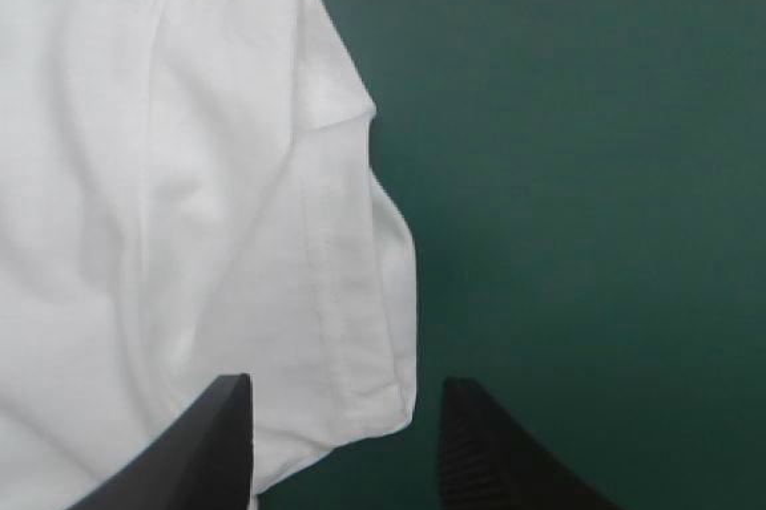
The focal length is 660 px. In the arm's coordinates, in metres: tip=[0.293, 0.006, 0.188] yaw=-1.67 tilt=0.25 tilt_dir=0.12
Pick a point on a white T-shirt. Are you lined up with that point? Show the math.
White T-shirt: at (156, 215)
Spot straight below the gripper: (359, 305)
Gap right in the image: about -0.072 m
Gap up in the image: about 0.030 m
Image right, in the arm's axes = (cos(yaw), sin(yaw)) = (cos(-1.67), sin(-1.67)) = (-0.099, -0.995)
Image up, in the arm's axes = (-sin(yaw), cos(yaw)) = (0.995, -0.099)
Move = gap right * image right + gap up * image up = -0.072 * (-0.099, -0.995) + 0.030 * (0.995, -0.099) = (0.037, 0.069) m
New position = tip + move = (0.293, 0.006) + (0.037, 0.069) = (0.330, 0.075) m
Distance to move = sqrt(0.037^2 + 0.069^2) = 0.078 m
Lined up (within 0.02 m)? 0.078 >= 0.02, so no
